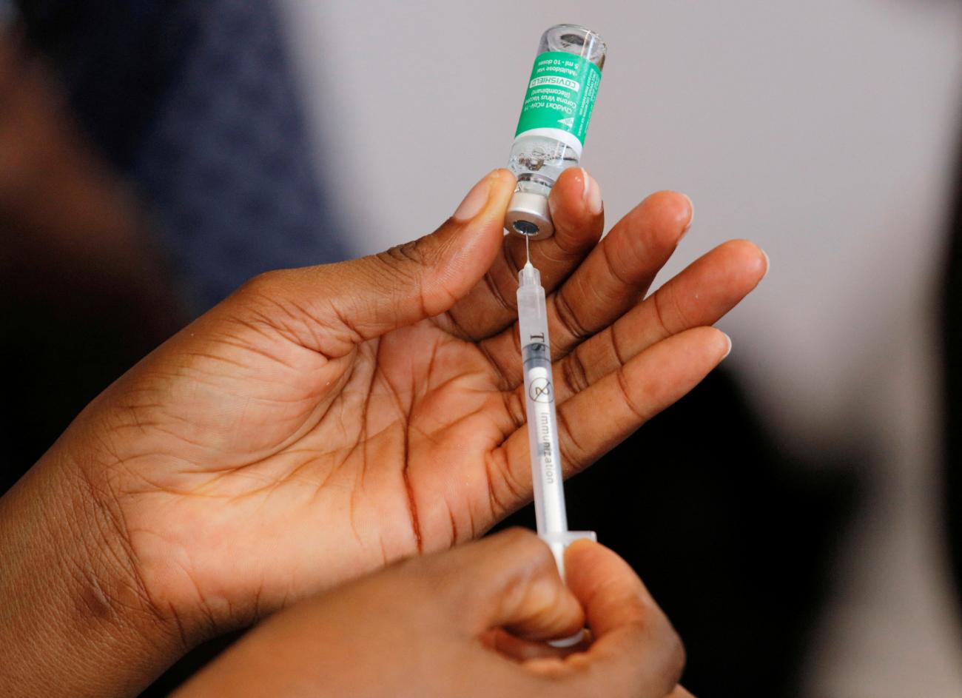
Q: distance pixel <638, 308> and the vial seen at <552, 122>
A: 0.05 m
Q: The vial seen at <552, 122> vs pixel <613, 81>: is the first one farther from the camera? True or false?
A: false
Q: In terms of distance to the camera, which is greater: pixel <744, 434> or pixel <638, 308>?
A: pixel <744, 434>
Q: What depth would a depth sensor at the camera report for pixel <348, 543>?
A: 0.23 m
